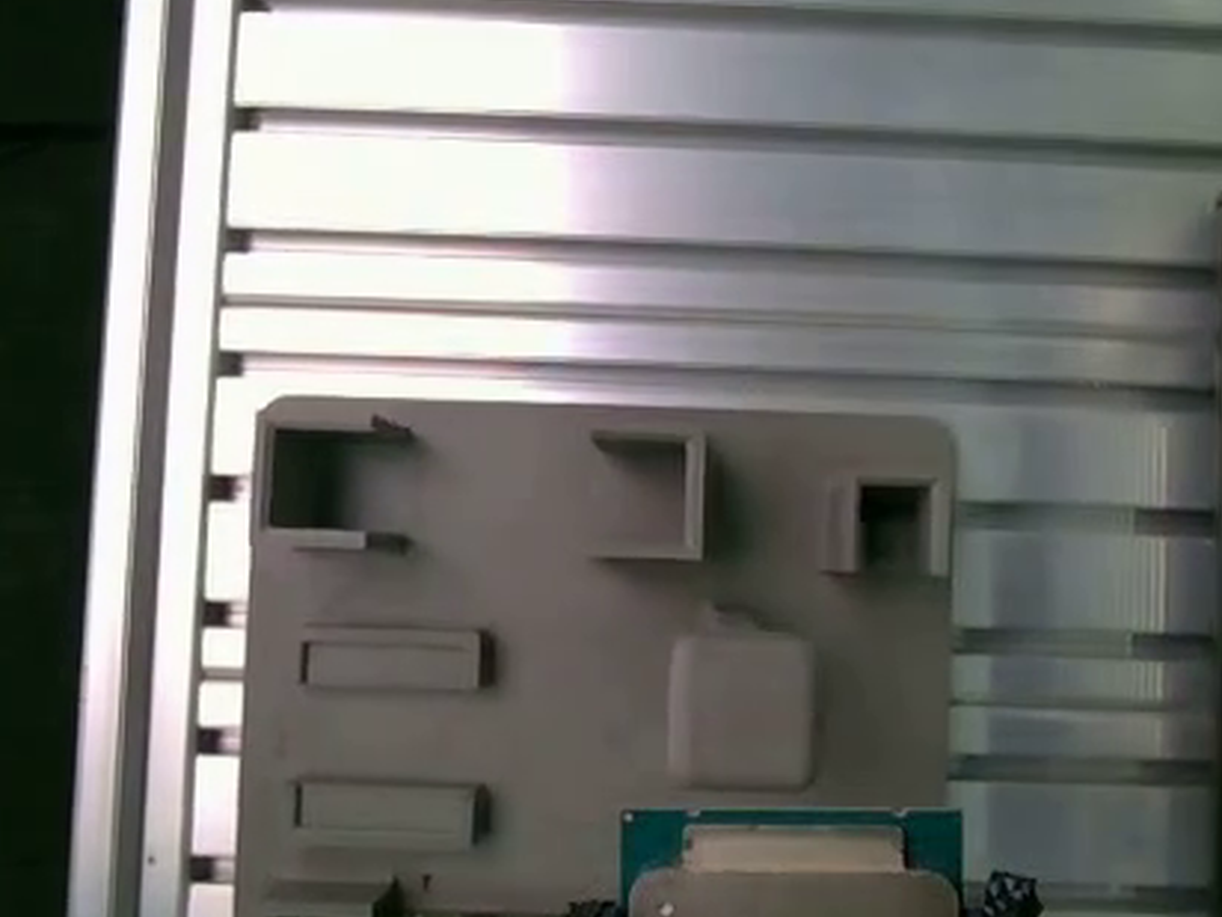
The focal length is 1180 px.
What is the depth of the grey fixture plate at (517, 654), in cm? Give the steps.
True size: about 21.9 cm
Edge pixels: (243, 720), (951, 747)
Size in the image = sqrt((951 - 243)^2 + (747 - 720)^2) = 709 px
Distance = focal length * true size / size in the image = 1180 * 21.9 / 709 = 36.4 cm
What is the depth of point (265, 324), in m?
0.376
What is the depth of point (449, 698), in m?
0.361
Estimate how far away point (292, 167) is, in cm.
37.8
